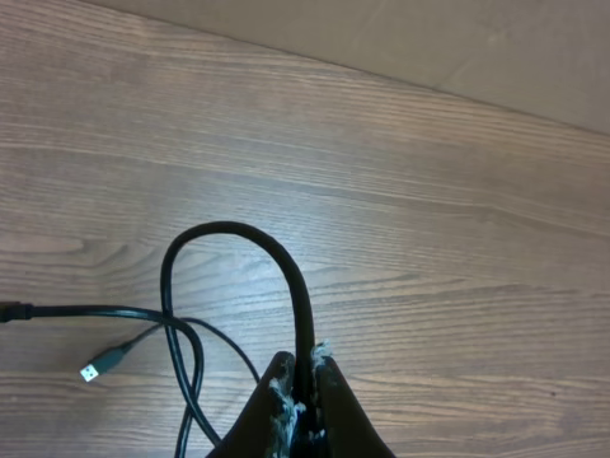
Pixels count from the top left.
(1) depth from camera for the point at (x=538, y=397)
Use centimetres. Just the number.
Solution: 53.4
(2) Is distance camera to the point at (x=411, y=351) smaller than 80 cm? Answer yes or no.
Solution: Yes
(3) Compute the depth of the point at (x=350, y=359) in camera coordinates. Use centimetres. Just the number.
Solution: 46.7
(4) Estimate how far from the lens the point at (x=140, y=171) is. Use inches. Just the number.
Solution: 17.0
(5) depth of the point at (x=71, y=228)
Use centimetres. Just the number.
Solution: 40.4
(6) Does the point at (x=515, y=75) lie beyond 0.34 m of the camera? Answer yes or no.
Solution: Yes
